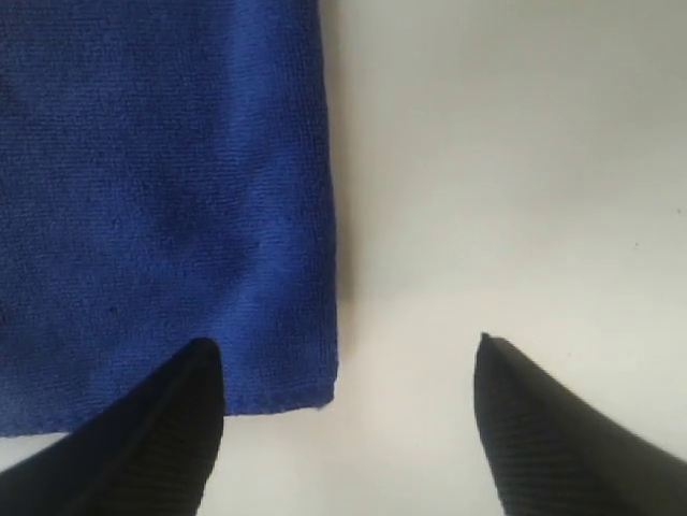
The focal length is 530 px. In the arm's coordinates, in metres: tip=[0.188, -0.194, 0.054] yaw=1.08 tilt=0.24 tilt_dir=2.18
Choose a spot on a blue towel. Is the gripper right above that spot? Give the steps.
Blue towel: pixel (167, 212)
Spot straight below the gripper: (335, 331)
Offset right in the image ≈ -0.044 m
Offset up in the image ≈ 0.034 m
Image right, in the arm's axes = (cos(yaw), sin(yaw)) = (cos(1.08), sin(1.08)) = (0.471, 0.882)
Image up, in the arm's axes = (-sin(yaw), cos(yaw)) = (-0.882, 0.471)
Move = offset right × image right + offset up × image up = -0.044 × (0.471, 0.882) + 0.034 × (-0.882, 0.471) = (-0.051, -0.023) m
New position = tip + move = (0.188, -0.194) + (-0.051, -0.023) = (0.137, -0.217) m
Distance to move = √((-0.051)² + (-0.023)²) = 0.056 m
Lined up (within 0.02 m)? 0.056 ≥ 0.02, so no
